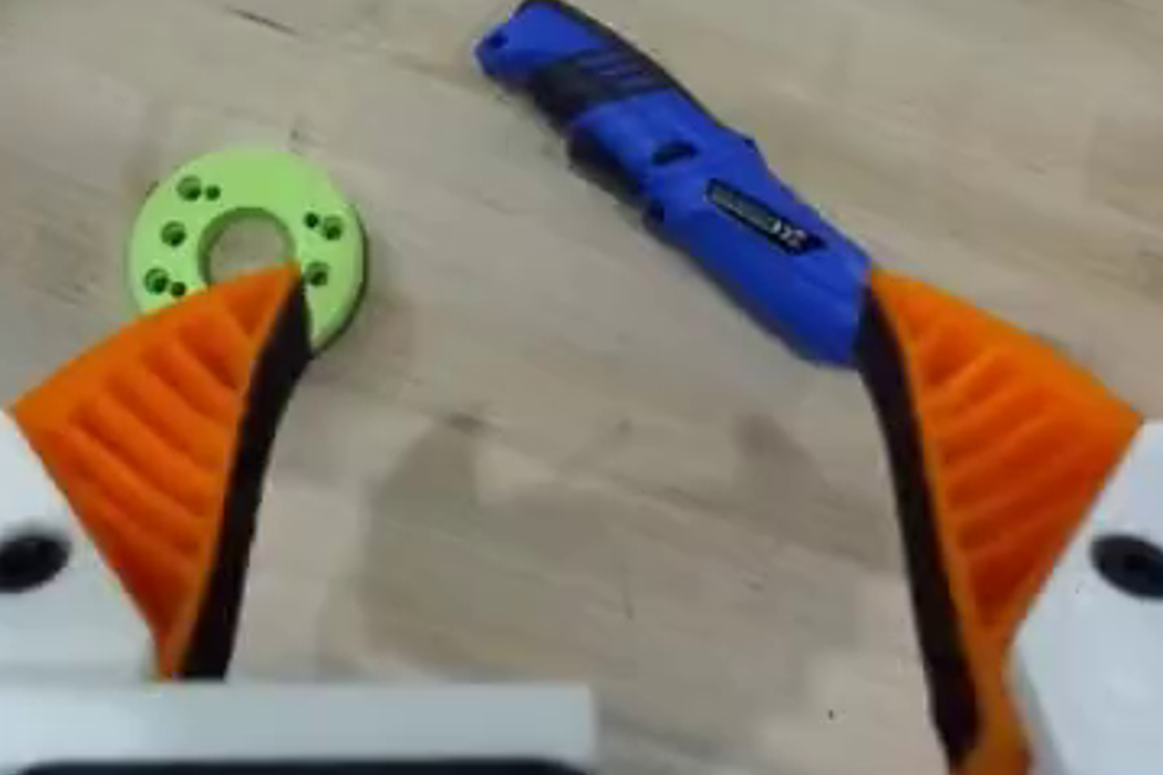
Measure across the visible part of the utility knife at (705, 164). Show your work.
True size ≈ 4.9 cm
Opposite edges: (649, 224), (736, 132)
Apparent size = sqrt((736 - 649)^2 + (224 - 132)^2) = 127 px
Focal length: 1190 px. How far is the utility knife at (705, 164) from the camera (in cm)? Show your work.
Depth = focal length * true size / apparent size = 1190 * 4.9 / 127 = 45.9 cm
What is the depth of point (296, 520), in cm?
45.6
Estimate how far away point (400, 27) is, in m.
0.507
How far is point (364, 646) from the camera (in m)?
0.449
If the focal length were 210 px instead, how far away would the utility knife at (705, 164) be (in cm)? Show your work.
Depth = focal length * true size / apparent size = 210 * 4.9 / 127 = 8.1 cm
